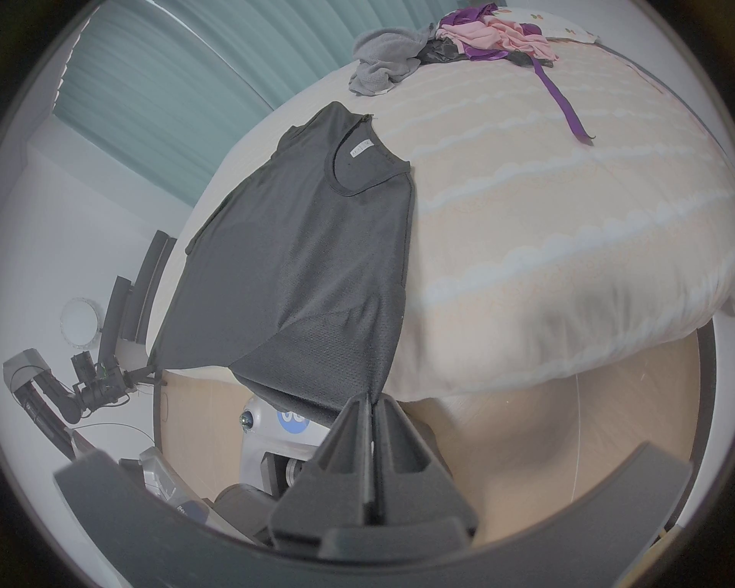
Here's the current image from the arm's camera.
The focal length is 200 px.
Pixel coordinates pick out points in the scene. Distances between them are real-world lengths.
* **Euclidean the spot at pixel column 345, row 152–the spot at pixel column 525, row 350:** 279 millimetres
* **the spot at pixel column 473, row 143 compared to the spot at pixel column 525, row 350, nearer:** The spot at pixel column 525, row 350
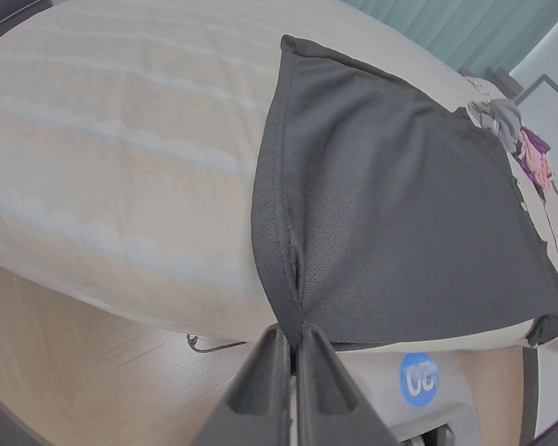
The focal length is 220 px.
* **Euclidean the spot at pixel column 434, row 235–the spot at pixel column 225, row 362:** 492 millimetres
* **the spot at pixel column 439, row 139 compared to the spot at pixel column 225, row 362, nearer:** The spot at pixel column 439, row 139
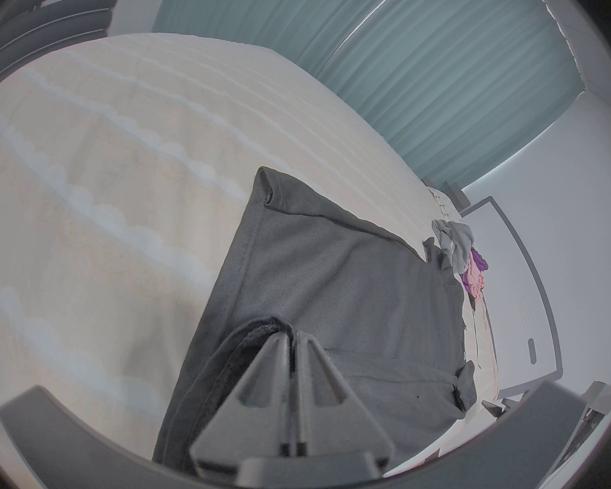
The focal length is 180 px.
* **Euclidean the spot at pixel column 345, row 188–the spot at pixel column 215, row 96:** 231 millimetres
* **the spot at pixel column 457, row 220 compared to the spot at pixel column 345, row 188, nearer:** The spot at pixel column 345, row 188
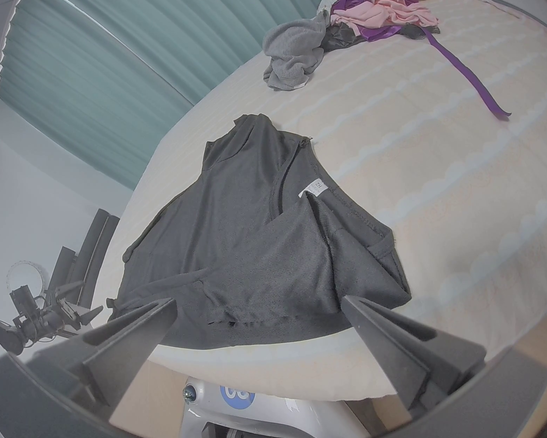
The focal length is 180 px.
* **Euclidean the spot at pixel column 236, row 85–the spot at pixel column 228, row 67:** 832 millimetres
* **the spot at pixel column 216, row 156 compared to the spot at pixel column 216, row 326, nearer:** The spot at pixel column 216, row 326
